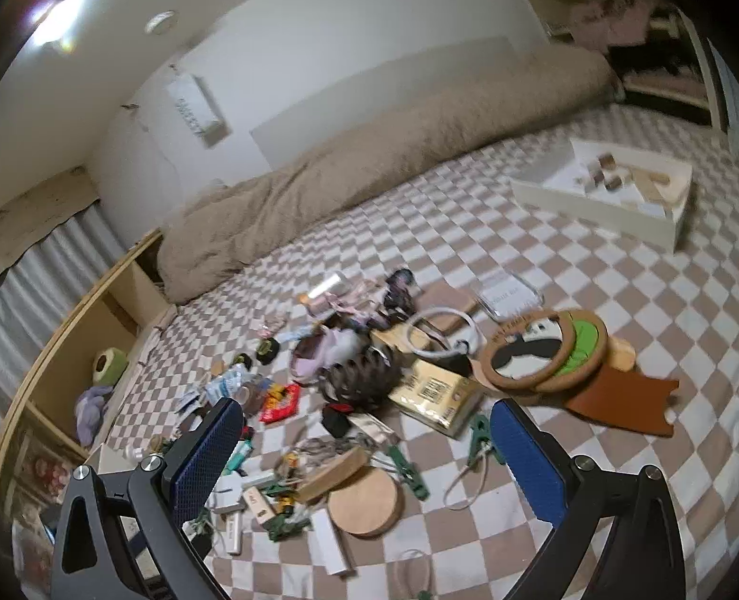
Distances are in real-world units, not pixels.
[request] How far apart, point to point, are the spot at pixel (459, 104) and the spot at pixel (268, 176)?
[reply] 67.8 centimetres
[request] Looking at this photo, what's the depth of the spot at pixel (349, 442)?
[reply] 27.6 centimetres
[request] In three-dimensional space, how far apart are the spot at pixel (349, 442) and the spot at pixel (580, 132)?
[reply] 94.4 centimetres
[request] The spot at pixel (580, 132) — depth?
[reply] 57.5 centimetres
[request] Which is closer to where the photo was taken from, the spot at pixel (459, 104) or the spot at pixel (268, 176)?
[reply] the spot at pixel (459, 104)
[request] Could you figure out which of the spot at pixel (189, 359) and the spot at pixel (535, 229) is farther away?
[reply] the spot at pixel (189, 359)
